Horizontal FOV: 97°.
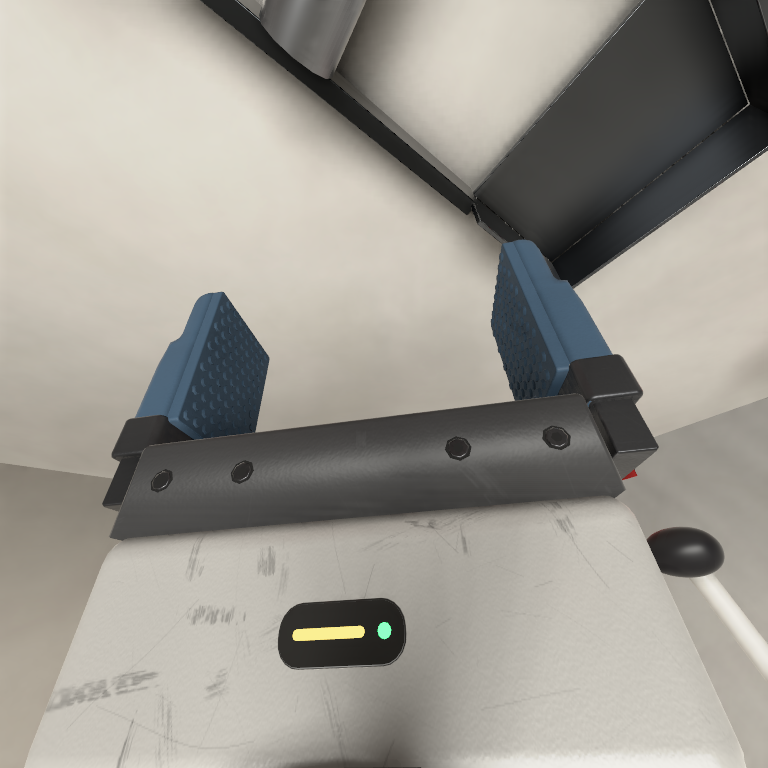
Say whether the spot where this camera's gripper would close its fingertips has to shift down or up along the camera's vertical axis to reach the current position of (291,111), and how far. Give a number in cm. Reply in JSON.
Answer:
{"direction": "up", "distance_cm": 17.1}

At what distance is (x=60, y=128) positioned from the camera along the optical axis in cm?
24.9

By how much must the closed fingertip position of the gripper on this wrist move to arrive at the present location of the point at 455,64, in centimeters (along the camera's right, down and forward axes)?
(5.5, -18.9, 10.1)

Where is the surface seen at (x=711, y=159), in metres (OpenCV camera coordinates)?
(0.249, -0.170, 0.255)

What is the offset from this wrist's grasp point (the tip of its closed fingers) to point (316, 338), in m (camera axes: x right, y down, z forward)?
(-0.083, -0.031, 0.314)

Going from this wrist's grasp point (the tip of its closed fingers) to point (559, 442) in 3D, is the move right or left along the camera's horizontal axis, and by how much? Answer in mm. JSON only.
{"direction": "right", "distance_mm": 38}

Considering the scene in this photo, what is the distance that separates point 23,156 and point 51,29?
0.102m

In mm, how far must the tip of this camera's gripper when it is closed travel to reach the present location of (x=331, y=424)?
68

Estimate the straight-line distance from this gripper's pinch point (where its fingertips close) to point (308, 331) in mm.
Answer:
319

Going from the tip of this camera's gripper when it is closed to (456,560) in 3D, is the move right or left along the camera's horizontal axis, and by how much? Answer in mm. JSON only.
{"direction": "right", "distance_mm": 18}

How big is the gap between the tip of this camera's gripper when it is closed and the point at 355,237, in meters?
0.232

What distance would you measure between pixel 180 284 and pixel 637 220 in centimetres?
44.6

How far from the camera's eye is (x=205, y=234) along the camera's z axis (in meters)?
0.320

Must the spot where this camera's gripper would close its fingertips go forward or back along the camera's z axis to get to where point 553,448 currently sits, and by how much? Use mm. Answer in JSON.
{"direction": "back", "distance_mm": 68}

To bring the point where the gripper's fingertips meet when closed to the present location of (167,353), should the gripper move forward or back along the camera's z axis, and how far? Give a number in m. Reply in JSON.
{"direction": "back", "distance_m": 0.025}

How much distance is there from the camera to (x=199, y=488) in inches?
2.65

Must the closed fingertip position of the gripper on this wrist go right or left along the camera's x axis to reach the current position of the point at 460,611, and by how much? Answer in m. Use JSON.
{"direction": "right", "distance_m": 0.017}

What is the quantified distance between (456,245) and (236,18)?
227mm

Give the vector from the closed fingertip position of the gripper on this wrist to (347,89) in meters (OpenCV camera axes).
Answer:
(-0.018, -0.166, 0.094)

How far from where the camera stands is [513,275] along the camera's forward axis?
0.100m
